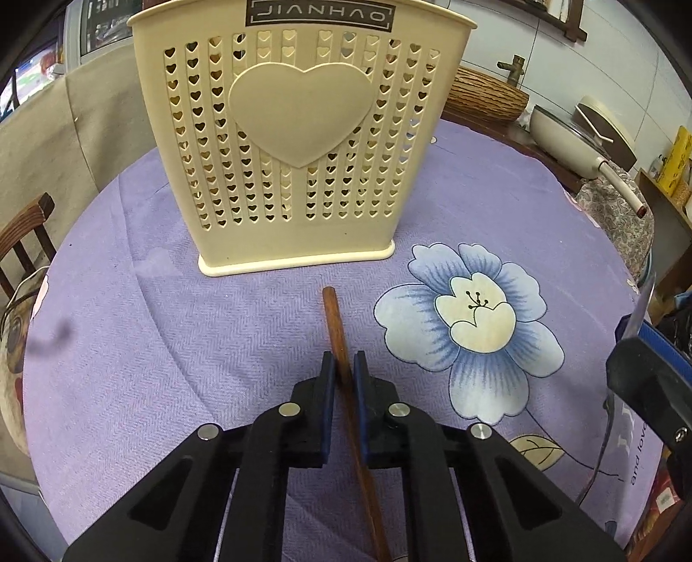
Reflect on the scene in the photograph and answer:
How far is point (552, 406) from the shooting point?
0.397 ft

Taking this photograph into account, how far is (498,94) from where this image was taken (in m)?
0.465

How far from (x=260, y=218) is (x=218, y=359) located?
77mm

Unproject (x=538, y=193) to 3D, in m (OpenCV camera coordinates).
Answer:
(0.282, -0.144, 0.292)

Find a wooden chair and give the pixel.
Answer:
(23, 230)

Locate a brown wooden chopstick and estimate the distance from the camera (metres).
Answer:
(334, 320), 0.142 metres

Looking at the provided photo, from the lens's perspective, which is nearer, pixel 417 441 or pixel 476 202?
pixel 417 441

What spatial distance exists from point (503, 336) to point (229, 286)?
0.177m

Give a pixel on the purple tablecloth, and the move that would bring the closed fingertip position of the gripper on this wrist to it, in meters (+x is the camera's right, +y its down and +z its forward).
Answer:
(173,346), offset (-0.094, -0.004, -0.009)

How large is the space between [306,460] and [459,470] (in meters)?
0.047

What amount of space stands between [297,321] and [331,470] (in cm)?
7.9

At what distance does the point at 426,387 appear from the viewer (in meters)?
0.128

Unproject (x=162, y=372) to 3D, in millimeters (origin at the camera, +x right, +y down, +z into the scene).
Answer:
(-97, 43, 112)

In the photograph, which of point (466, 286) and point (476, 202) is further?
point (476, 202)

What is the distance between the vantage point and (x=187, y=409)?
0.104 m

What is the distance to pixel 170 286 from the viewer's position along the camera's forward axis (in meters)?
0.143

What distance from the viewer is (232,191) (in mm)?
113

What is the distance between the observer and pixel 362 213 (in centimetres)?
14.4

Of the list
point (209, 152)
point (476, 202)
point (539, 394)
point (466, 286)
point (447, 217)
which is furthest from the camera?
point (476, 202)

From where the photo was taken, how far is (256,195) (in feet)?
0.391
